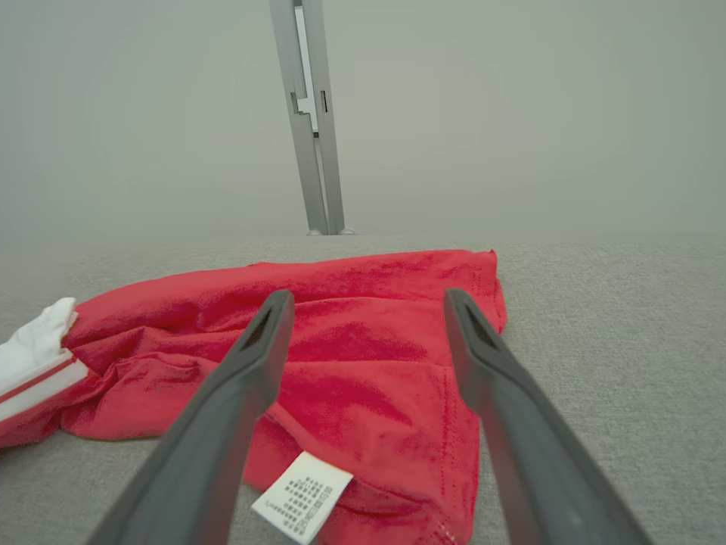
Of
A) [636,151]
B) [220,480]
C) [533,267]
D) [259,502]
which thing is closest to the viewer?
[220,480]

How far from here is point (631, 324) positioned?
0.275 metres

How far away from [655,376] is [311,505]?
223 millimetres

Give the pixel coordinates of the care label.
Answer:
(302, 495)

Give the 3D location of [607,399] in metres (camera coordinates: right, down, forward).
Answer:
(0.145, 0.075, 0.220)

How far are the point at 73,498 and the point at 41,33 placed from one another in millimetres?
845

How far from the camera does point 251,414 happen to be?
0.253 feet

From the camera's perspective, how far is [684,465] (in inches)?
7.28

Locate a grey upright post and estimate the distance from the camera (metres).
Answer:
[301, 119], 0.677 metres

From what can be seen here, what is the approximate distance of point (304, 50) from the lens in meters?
0.622

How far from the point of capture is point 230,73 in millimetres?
649

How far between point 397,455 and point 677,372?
0.196 m

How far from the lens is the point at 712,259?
352 mm

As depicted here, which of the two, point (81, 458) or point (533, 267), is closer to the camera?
point (81, 458)

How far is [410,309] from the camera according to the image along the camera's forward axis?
25.7 centimetres

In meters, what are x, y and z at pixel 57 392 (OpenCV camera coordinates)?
(-0.178, 0.070, 0.208)

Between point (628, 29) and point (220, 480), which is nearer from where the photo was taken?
point (220, 480)

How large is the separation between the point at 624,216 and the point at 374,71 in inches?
20.75

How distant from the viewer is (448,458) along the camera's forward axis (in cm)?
17.0

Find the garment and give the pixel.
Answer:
[355,356]
